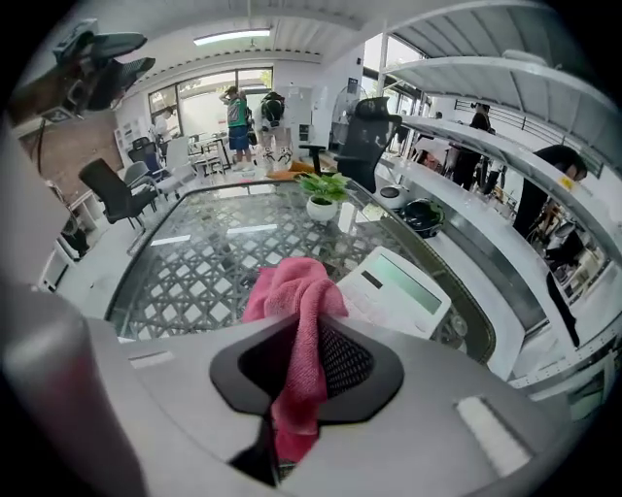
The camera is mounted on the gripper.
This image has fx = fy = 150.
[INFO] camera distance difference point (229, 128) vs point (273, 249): 1.98 m
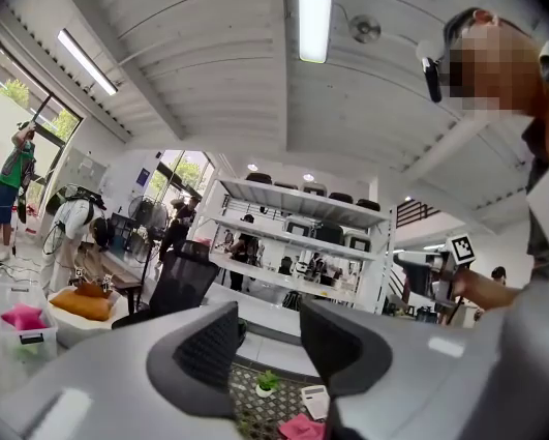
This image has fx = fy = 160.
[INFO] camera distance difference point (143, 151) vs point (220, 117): 1.19 m
